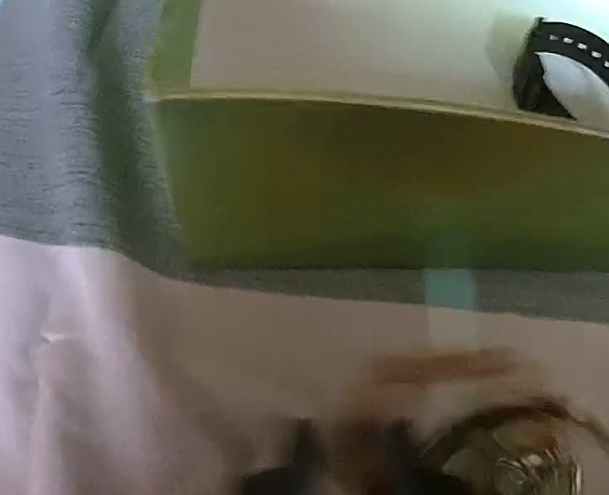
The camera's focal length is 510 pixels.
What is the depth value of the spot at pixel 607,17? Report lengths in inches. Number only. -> 8.7
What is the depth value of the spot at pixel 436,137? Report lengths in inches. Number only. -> 3.4
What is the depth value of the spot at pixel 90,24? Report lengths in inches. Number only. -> 6.7
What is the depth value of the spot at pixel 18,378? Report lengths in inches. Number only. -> 4.8
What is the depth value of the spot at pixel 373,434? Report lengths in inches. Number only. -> 5.0
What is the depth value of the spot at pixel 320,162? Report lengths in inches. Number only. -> 3.7
